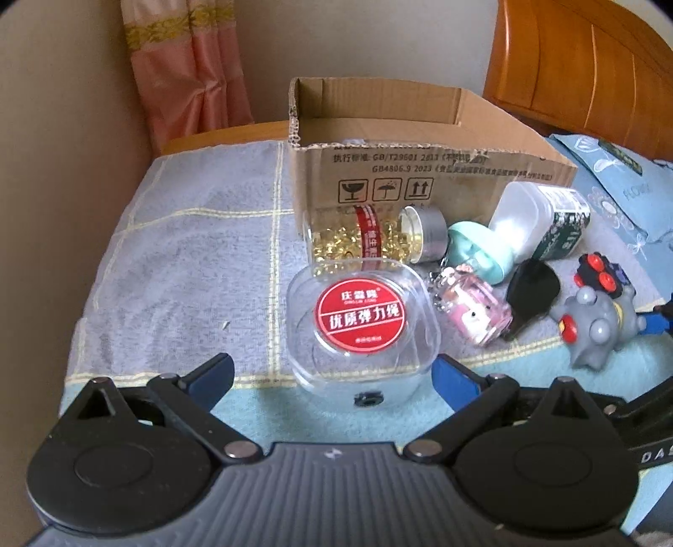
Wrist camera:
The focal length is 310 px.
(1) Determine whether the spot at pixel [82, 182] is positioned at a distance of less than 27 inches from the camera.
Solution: Yep
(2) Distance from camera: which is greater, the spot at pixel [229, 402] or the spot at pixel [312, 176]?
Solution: The spot at pixel [312, 176]
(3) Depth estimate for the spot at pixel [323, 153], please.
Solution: 7.0 inches
